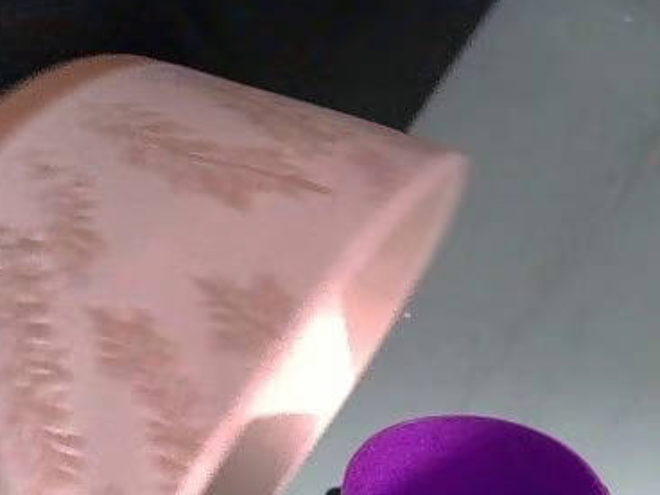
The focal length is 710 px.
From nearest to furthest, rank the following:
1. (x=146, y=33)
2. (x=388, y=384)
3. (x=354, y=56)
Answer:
(x=146, y=33)
(x=354, y=56)
(x=388, y=384)

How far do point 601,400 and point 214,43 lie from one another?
2.018 ft

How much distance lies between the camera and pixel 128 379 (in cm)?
10.8

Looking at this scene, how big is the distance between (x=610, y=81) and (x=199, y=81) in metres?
0.696

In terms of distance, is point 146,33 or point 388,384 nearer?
point 146,33

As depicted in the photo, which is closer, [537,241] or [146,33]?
[146,33]

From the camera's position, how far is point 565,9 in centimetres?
76.6

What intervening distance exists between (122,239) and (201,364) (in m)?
0.026

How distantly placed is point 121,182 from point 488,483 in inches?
4.02

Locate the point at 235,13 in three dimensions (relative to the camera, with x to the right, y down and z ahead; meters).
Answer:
(-0.025, -0.064, 0.197)

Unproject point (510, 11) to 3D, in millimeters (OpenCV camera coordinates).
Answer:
(202, -265, 774)

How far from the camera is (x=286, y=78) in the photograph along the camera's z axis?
0.822ft

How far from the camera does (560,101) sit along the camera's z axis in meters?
0.748

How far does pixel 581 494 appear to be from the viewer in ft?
0.469

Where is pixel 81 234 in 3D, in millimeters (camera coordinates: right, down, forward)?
(-40, -2, 120)

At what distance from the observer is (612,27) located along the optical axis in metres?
0.755

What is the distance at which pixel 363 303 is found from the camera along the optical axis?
0.715 ft

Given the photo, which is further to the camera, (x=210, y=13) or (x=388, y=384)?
(x=388, y=384)

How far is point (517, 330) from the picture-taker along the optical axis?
711 millimetres

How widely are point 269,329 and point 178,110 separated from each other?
0.054 m

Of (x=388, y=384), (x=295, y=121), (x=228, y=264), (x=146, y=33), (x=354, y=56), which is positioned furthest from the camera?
(x=388, y=384)

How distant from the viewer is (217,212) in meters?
0.117

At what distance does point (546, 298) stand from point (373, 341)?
0.533 m
